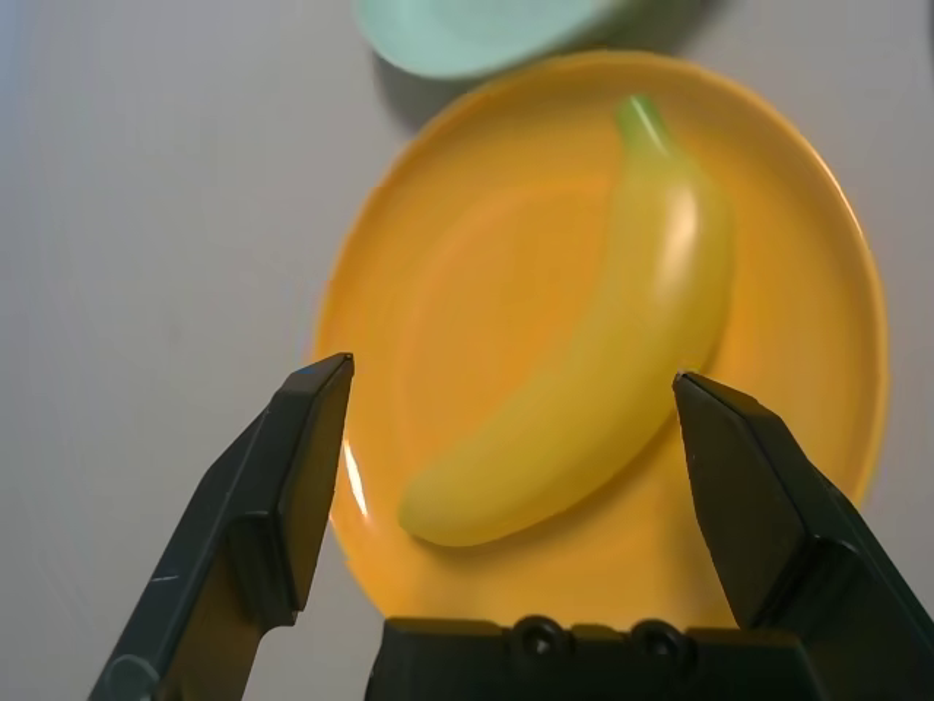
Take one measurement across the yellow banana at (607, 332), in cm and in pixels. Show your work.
Physical size ~ 12.4 cm
Edge pixels: (491, 541), (698, 170)
Size in pixels = sqrt((698 - 491)**2 + (541 - 170)**2) = 425 px
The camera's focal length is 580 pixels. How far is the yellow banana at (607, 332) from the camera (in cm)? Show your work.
Distance from the camera = focal length * physical size / size in pixels = 580 * 12.4 / 425 = 16.9 cm
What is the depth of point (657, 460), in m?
0.157
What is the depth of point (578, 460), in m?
0.161
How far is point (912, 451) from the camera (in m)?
0.122
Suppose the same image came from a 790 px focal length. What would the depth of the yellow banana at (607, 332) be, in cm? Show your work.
Distance from the camera = focal length * physical size / size in pixels = 790 * 12.4 / 425 = 23.0 cm
